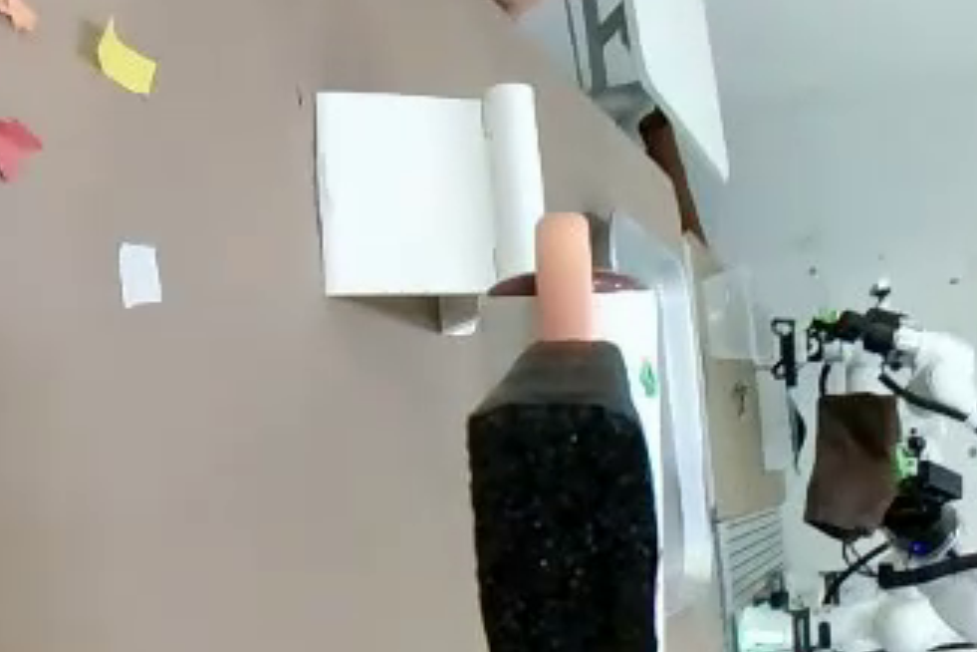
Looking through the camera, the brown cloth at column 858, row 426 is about 1.065 m away.
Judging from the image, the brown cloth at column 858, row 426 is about 0.146 m long.
